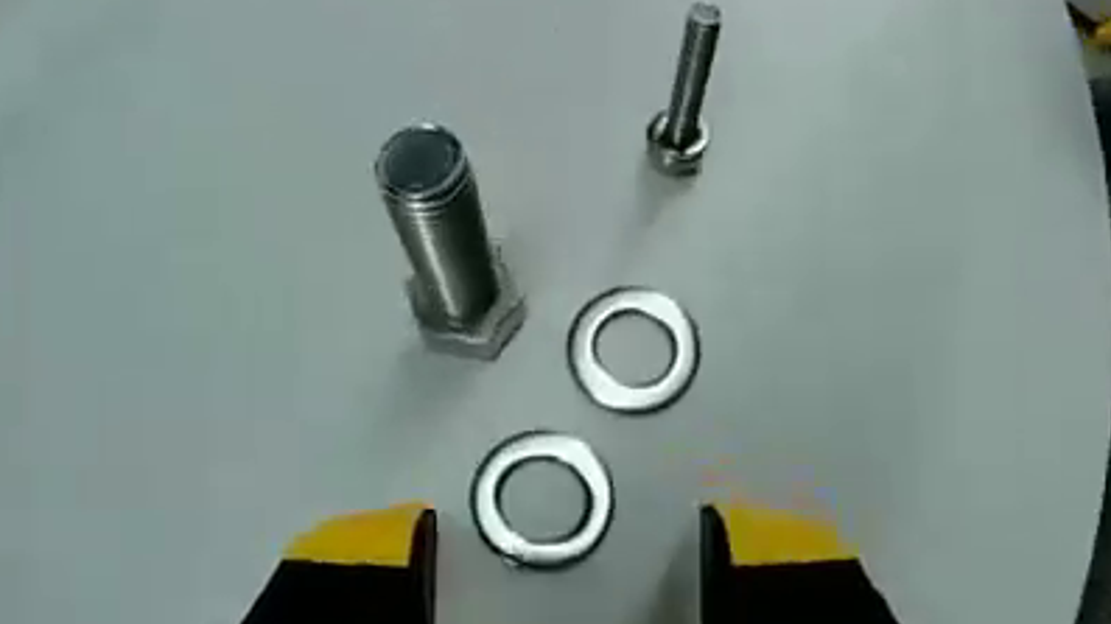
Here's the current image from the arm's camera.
If the thin bolt at (x=687, y=90) were nudged slightly rightward in the image, would it get farther sideways from the thick threaded stud?
Yes.
To keep a tool well away from the thick threaded stud, on which side of the thin bolt at (x=687, y=90) should it wait, right or left in the image?
Right.
